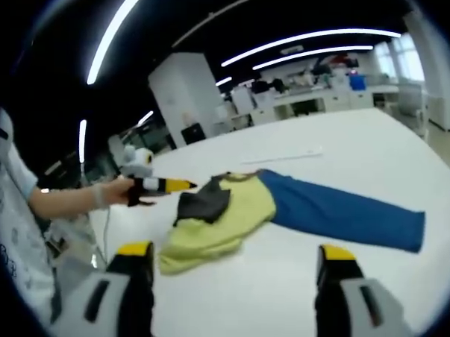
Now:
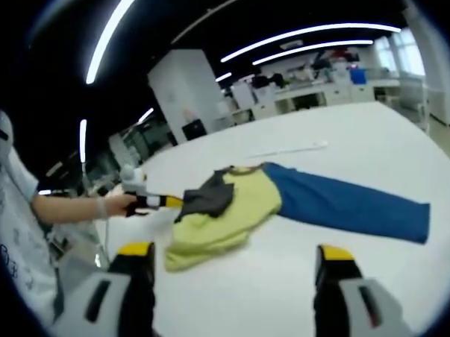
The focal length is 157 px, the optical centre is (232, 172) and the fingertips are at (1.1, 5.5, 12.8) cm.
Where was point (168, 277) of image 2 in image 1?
[163, 280]
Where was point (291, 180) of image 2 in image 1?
[286, 187]
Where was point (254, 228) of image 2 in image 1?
[248, 235]
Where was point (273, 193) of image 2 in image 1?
[268, 200]
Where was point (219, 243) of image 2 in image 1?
[213, 248]
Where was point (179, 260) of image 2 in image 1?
[174, 264]
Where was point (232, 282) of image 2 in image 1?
[225, 287]
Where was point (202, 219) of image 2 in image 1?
[197, 224]
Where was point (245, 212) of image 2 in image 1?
[240, 219]
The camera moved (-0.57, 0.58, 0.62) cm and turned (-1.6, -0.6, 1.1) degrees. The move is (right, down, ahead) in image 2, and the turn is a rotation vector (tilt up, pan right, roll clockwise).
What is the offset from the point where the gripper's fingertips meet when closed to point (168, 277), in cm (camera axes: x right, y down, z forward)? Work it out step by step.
Same point in image 1: (163, 280)
Lens distortion: too large to triangulate
Estimated depth ≈ 23.7 cm
Right of the camera ≈ -12.6 cm
Down from the camera ≈ 20.6 cm
Offset = (right, down, depth) - fingertips = (-12.6, 20.6, 23.7) - (1.1, 5.5, 12.8) = (-13.7, 15.1, 10.9) cm
Between the fingers? no
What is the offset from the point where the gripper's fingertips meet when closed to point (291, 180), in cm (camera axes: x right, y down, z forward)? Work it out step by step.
Same point in image 1: (286, 187)
Lens distortion: small
Without the rotation = (286, 187) rotated by (1.6, 0.6, -1.1) degrees = (288, 182)
Shift in x = 288 - 291 = -3 px, too small to triangulate
Estimated depth ≈ 35.5 cm
Right of the camera ≈ 14.0 cm
Down from the camera ≈ 1.8 cm
Offset = (right, down, depth) - fingertips = (14.0, 1.8, 35.5) - (1.1, 5.5, 12.8) = (12.9, -3.7, 22.7) cm
Between the fingers? no
